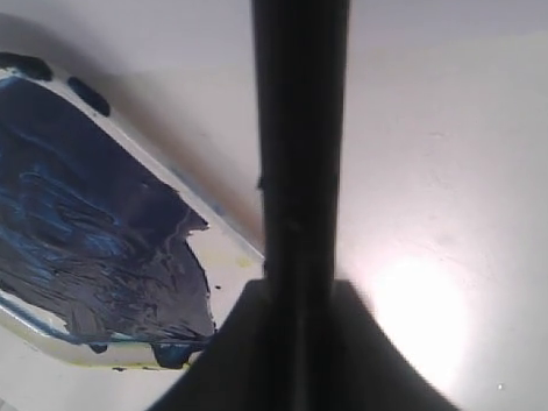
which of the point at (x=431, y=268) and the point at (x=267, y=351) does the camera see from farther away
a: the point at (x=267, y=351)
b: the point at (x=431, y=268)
b
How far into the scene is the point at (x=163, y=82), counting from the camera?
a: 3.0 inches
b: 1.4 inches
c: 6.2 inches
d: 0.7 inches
c
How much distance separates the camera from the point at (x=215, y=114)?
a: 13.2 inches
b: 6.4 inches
b
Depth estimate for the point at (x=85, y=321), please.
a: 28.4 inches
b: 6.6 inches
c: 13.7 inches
c
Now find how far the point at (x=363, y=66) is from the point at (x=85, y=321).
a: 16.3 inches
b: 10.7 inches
b
